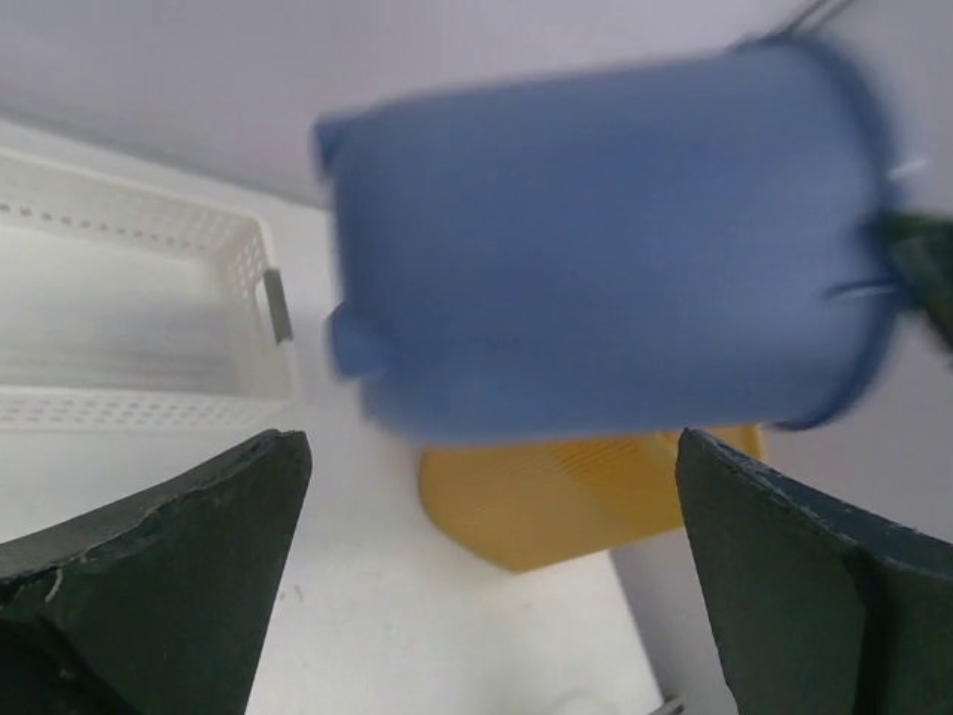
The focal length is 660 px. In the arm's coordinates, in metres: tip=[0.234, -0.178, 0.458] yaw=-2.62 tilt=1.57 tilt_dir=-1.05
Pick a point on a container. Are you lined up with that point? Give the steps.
Container: pixel (618, 279)
Going straight down, the gripper lands: below the picture
Error right in the picture ≈ 0.089 m
Error up in the picture ≈ 0.138 m
Picture right, in the arm's axes = (cos(yaw), sin(yaw)) = (cos(-2.62), sin(-2.62)) = (-0.867, -0.498)
Picture up, in the arm's axes = (-sin(yaw), cos(yaw)) = (0.498, -0.867)
Move = error right * picture right + error up * picture up = 0.089 * (-0.867, -0.498) + 0.138 * (0.498, -0.867) = (-0.008, -0.164) m
New position = tip + move = (0.234, -0.178) + (-0.008, -0.164) = (0.226, -0.342) m
Distance to move = sqrt((-0.008)^2 + (-0.164)^2) = 0.164 m
Lined up (within 0.02 m)? 0.164 >= 0.02, so no
